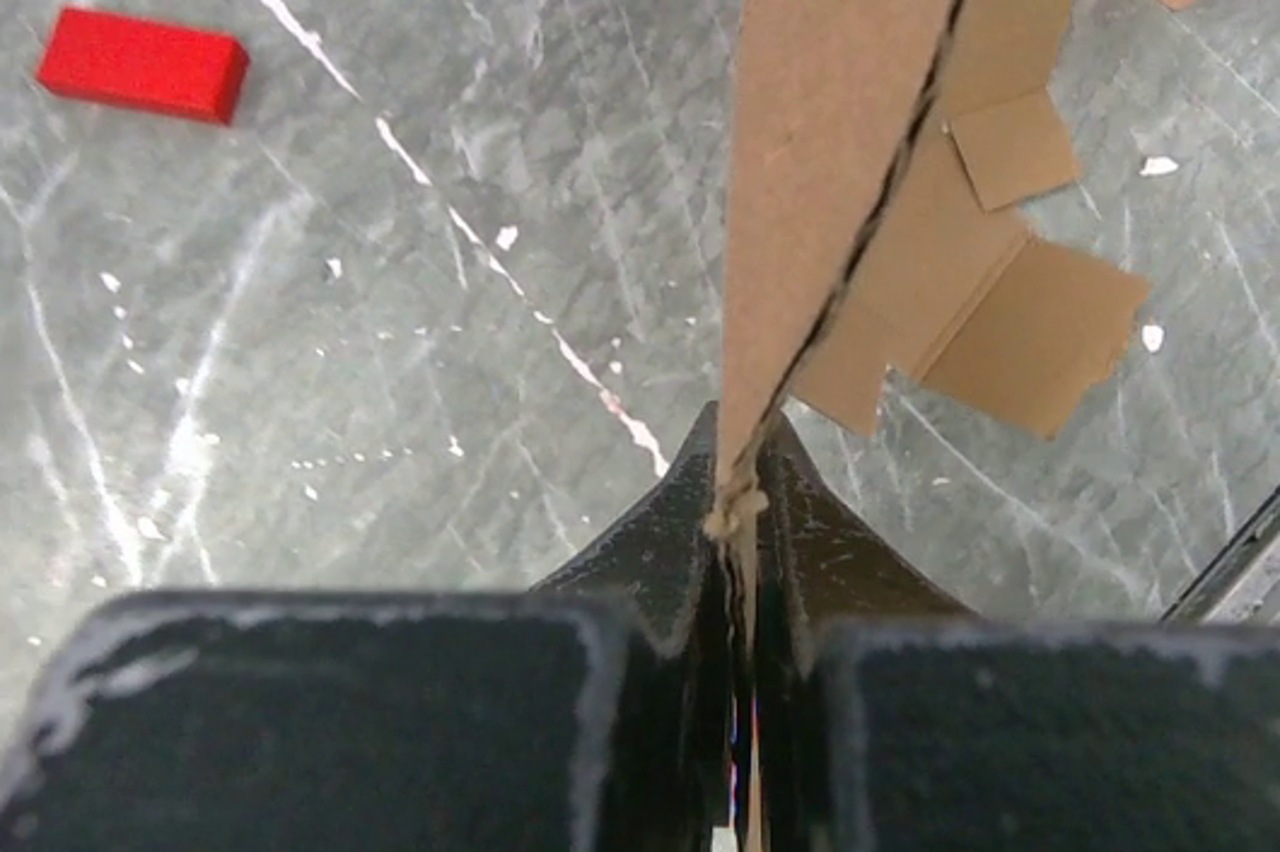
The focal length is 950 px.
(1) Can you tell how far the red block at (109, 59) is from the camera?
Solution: 12.4 in
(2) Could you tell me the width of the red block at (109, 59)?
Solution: 1.2 in
